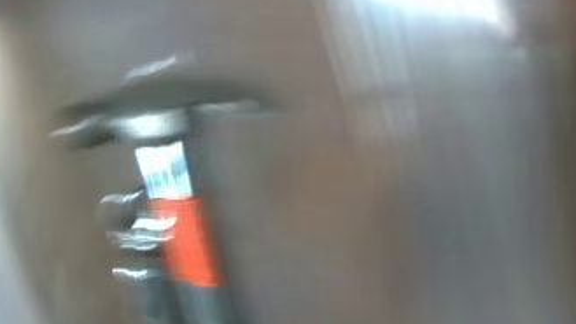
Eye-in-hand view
What's the distance from my viewpoint to the spot at pixel (37, 14)?
a. 12.9 cm
b. 22.2 cm
c. 38.3 cm
d. 7.5 cm
b
Depth of the spot at pixel (46, 165) from the viewer?
a. 3.6 cm
b. 22.9 cm
c. 12.4 cm
d. 6.7 cm
b
I'd like the distance from the camera to the hammer at (172, 211).
a. 23.6 cm
b. 11.2 cm
a
Please tell me the depth of the spot at pixel (277, 111) as seen from the camera.
a. 37.2 cm
b. 23.6 cm
c. 58.5 cm
d. 92.0 cm
b
For this image, is the spot at pixel (53, 42) less than 50 cm away from the camera?
a. Yes
b. No
a
What's the distance to the spot at pixel (126, 270) from the camera position?
a. 23.8 cm
b. 12.7 cm
a
The spot at pixel (109, 251) — depth?
a. 50.1 cm
b. 5.2 cm
c. 23.6 cm
d. 11.1 cm
c
Quick one: depth of the spot at pixel (224, 195)?
a. 12.8 cm
b. 23.8 cm
b
